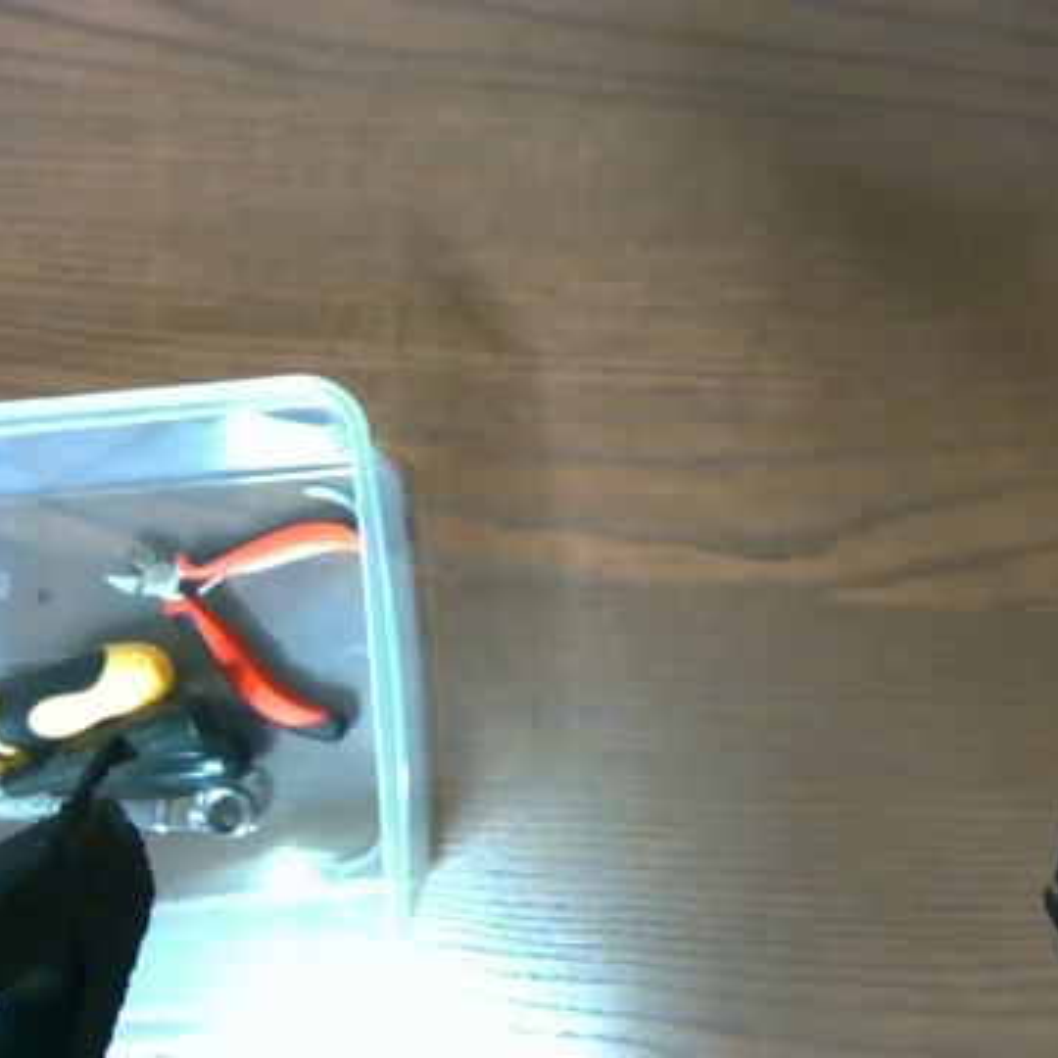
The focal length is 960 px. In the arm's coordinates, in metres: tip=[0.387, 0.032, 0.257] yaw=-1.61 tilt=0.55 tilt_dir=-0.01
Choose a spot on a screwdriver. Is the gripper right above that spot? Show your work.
Screwdriver: at (110, 680)
Where the gripper would land: (610, 704)
Offset right in the image ≈ -0.171 m
Offset up in the image ≈ 0.009 m
Image right, in the arm's axes = (cos(yaw), sin(yaw)) = (cos(-1.61), sin(-1.61)) = (-0.039, -0.999)
Image up, in the arm's axes = (-sin(yaw), cos(yaw)) = (0.999, -0.039)
Move = offset right × image right + offset up × image up = -0.171 × (-0.039, -0.999) + 0.009 × (0.999, -0.039) = (0.016, 0.170) m
New position = tip + move = (0.387, 0.032) + (0.016, 0.170) = (0.403, 0.202) m
Distance to move = √(0.016² + 0.170²) = 0.171 m
Lined up (within 0.02 m)? 0.171 ≥ 0.02, so no
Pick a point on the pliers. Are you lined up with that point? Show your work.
Pliers: at (180, 577)
Where the gripper would land: (610, 704)
Offset right in the image ≈ -0.165 m
Offset up in the image ≈ 0.047 m
Image right, in the arm's axes = (cos(yaw), sin(yaw)) = (cos(-1.61), sin(-1.61)) = (-0.039, -0.999)
Image up, in the arm's axes = (-sin(yaw), cos(yaw)) = (0.999, -0.039)
Move = offset right × image right + offset up × image up = -0.165 × (-0.039, -0.999) + 0.047 × (0.999, -0.039) = (0.053, 0.163) m
New position = tip + move = (0.387, 0.032) + (0.053, 0.163) = (0.440, 0.195) m
Distance to move = √(0.053² + 0.163²) = 0.171 m
Lined up (within 0.02 m)? 0.171 ≥ 0.02, so no
